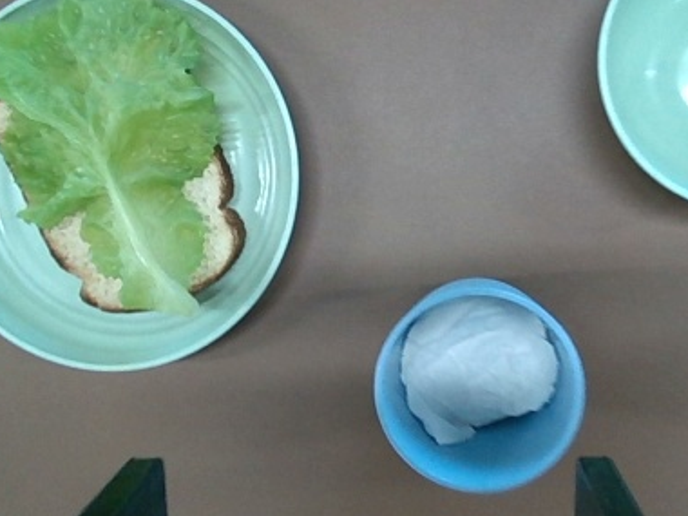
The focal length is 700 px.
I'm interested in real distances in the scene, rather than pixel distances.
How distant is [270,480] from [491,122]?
226 millimetres

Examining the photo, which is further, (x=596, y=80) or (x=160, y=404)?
(x=160, y=404)

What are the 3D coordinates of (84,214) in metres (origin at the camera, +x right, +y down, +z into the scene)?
(-0.128, -0.022, 0.363)

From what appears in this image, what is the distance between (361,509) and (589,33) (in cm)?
27.9

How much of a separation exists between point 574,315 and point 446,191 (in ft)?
0.31

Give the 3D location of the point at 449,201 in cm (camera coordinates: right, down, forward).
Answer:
(5.6, -3.0, 36.3)

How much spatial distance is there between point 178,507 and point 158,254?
15.3 cm

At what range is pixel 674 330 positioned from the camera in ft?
1.15

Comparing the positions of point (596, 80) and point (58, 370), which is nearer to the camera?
point (596, 80)

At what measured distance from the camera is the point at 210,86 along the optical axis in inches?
14.58

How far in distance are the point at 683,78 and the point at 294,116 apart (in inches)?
7.84

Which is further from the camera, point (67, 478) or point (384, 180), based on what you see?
point (67, 478)

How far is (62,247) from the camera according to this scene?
1.245 ft

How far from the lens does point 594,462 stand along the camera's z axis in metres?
0.14

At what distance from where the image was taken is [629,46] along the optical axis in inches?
12.30

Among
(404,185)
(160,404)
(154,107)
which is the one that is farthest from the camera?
(160,404)

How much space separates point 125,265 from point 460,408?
17.0cm

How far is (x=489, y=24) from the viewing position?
0.35 meters

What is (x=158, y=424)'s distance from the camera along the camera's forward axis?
1.324 feet

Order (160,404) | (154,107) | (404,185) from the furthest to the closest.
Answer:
(160,404) → (404,185) → (154,107)

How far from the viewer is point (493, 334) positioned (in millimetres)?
316

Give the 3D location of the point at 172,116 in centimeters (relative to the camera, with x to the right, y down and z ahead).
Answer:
(-8.3, -7.0, 35.1)

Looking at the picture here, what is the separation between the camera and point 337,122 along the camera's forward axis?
1.212 feet
